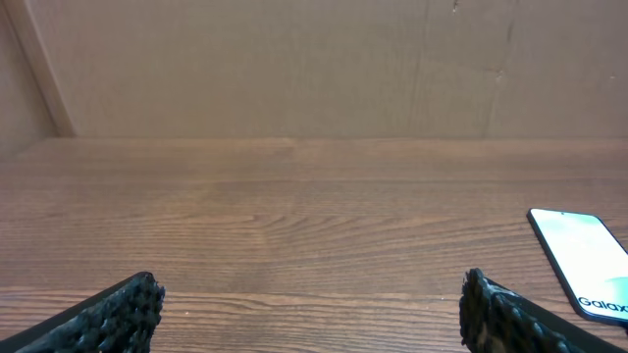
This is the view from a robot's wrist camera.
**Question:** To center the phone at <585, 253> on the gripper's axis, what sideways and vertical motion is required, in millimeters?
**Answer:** The gripper should go 282 mm right and 144 mm down.

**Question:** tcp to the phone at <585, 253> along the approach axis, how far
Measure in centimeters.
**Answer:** 19.0 cm in the pointing direction.

